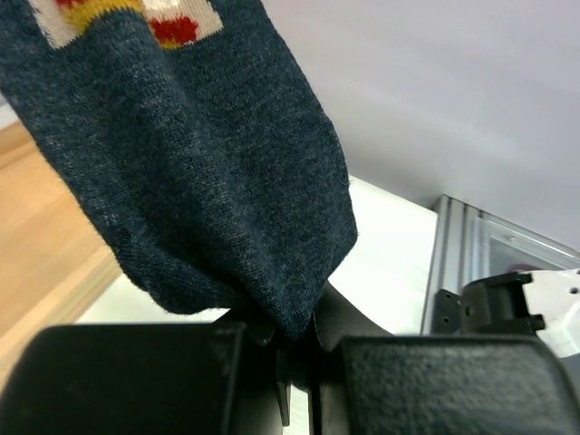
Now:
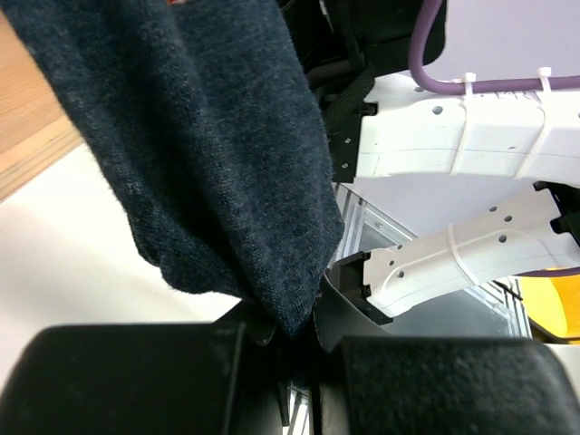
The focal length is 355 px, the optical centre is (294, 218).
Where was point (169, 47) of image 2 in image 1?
moved
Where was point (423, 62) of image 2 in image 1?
moved
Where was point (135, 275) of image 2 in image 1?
hidden
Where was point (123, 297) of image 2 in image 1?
hidden
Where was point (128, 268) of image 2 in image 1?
hidden
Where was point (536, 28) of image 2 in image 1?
out of view
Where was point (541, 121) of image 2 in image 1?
out of view
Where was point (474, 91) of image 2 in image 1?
out of view
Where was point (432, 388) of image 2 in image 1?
on the gripper
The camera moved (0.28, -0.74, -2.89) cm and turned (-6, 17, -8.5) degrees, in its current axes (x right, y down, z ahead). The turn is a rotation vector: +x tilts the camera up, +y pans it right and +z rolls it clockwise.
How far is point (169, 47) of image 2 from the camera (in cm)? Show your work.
Match in image 1: it moved, so can't triangulate
Depth: about 6.8 cm
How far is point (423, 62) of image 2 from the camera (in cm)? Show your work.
Match in image 1: it moved, so can't triangulate
Depth: about 20.0 cm
